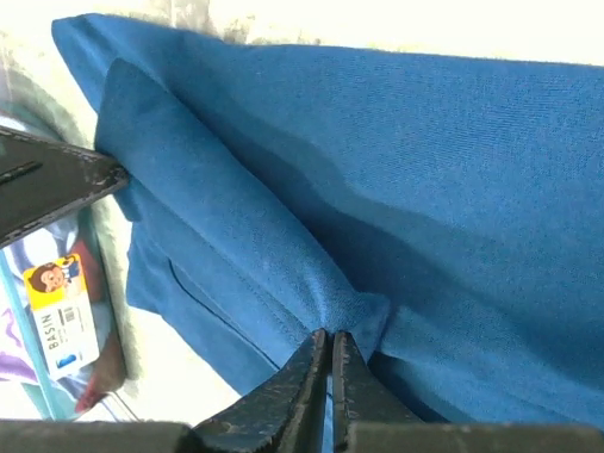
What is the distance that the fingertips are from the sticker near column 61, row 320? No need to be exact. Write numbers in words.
thirty-seven centimetres

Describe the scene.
A piece of blue fabric lies partly folded on a pale surface, with dark gripper parts reaching in from the left and the bottom. At the lower left is a clear plastic package with colorful contents and a label showing a cartoon face.

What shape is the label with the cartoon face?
Rectangular with rounded corners

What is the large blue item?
A piece of fabric

